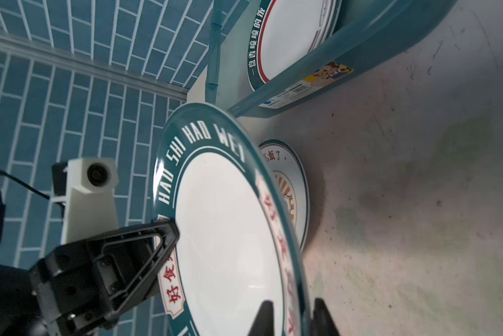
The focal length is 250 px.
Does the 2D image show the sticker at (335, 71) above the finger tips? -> Yes.
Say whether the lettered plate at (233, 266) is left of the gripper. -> Yes.
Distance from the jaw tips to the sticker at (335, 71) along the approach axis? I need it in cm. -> About 18.6cm.
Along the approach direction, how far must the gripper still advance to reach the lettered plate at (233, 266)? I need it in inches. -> That'd be 2.1in.
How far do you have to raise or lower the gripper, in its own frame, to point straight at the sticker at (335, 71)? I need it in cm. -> The gripper's vertical error to the sticker at (335, 71), expressed in its own frame, is 6.1cm up.
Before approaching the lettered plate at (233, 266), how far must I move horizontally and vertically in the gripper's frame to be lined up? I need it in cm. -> Move the gripper 3.5cm to the left and 3.8cm down.
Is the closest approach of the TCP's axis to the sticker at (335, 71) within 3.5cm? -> No.
